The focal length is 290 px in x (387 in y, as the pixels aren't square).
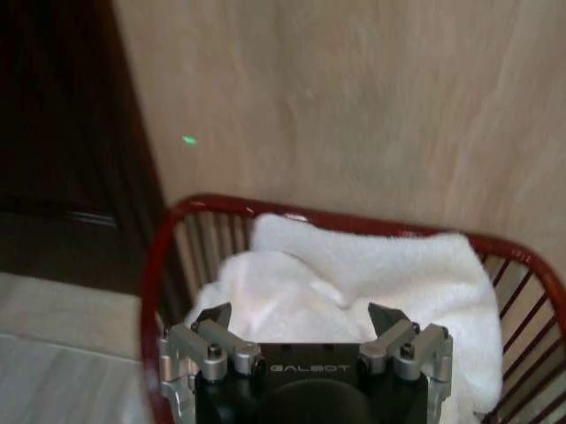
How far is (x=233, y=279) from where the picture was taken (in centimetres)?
31.3
